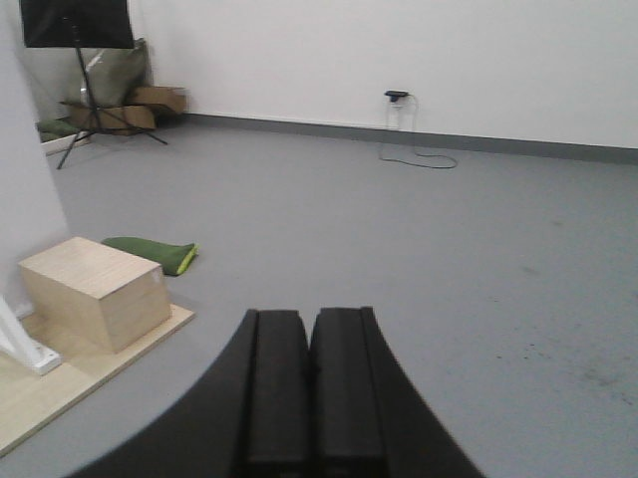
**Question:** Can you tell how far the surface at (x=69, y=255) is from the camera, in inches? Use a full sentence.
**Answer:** The distance between the lens and the surface at (x=69, y=255) is 68.5 inches.

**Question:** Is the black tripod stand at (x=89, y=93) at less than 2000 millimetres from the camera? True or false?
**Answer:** false

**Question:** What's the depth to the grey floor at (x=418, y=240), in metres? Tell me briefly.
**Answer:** The grey floor at (x=418, y=240) sits 2.114 metres from the camera.

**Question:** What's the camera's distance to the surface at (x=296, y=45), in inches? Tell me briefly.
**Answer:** The surface at (x=296, y=45) is at a depth of 139.9 inches.

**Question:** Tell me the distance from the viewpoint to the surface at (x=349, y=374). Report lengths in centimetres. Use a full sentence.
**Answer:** Measured from the camera, the surface at (x=349, y=374) is 10.1 centimetres away.

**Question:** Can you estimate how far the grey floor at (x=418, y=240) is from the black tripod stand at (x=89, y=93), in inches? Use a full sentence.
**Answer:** The Euclidean distance from the black tripod stand at (x=89, y=93) to the grey floor at (x=418, y=240) measures 111.6 inches.

